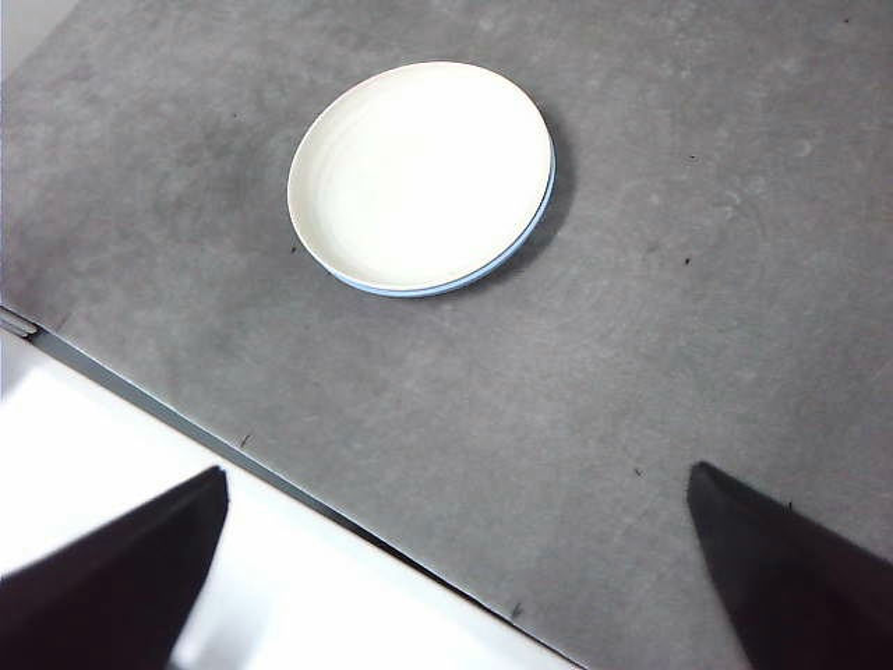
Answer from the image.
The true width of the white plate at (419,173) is 201 millimeters.
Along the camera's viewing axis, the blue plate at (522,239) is 443 millimeters out.
